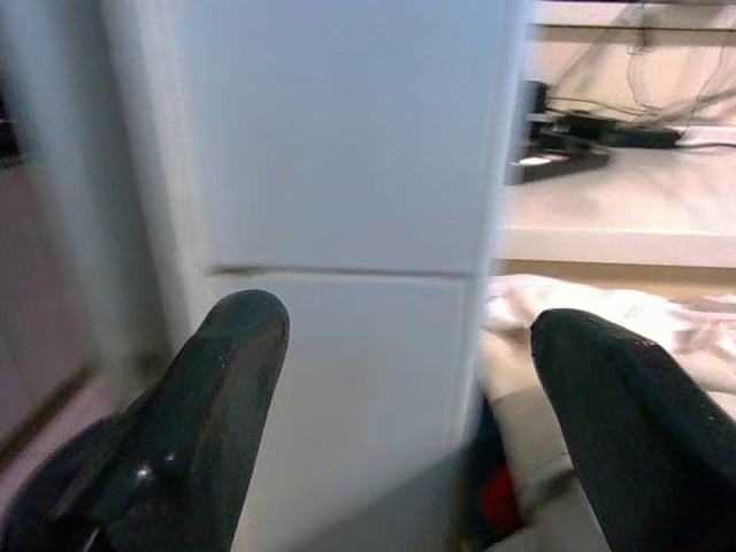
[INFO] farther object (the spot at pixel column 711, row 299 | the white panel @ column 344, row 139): The spot at pixel column 711, row 299.
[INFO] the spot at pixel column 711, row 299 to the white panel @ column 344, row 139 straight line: 33.3 centimeters.
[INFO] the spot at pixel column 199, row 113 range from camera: 18.6 centimeters.
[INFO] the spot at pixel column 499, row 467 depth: 25.4 centimeters.
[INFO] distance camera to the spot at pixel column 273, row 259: 21.9 centimeters.
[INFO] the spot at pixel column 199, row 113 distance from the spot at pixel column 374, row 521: 26.8 centimeters.
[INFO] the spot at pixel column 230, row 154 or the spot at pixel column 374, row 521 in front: The spot at pixel column 230, row 154.
